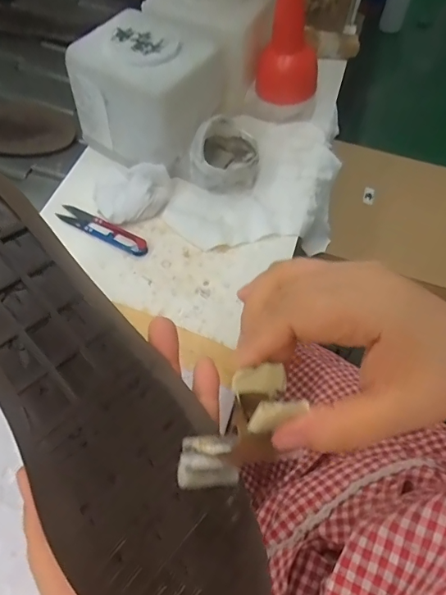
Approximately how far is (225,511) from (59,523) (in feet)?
0.254

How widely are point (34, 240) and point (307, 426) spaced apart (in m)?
0.160

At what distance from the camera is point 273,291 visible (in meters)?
0.233

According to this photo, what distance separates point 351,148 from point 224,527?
2.348ft

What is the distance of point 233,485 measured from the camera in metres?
0.229

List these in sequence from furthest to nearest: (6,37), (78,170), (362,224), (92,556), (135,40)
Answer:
(362,224) → (6,37) → (78,170) → (135,40) → (92,556)

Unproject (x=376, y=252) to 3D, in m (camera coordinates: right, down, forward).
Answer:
(0.323, -0.096, 0.969)

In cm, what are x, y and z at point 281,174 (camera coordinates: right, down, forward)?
(6.4, -13.5, 50.7)

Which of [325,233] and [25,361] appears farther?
[325,233]

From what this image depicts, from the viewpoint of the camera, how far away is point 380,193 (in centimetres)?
85.2

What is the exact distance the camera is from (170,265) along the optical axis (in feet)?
1.460

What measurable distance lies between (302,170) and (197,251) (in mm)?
159

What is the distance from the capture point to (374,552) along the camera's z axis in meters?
0.254

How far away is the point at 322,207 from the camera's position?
20.00 inches

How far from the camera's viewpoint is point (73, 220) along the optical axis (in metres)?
0.464

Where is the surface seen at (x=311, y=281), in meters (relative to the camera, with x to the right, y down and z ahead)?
(0.043, -0.008, 0.221)

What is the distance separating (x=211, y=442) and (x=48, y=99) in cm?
56.2

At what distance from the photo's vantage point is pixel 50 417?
8.00 inches

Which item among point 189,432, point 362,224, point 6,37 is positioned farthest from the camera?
point 362,224

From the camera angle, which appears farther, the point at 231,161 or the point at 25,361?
the point at 231,161

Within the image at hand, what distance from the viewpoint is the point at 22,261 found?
0.739 feet

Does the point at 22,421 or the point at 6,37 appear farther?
the point at 6,37

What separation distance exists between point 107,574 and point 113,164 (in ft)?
1.335
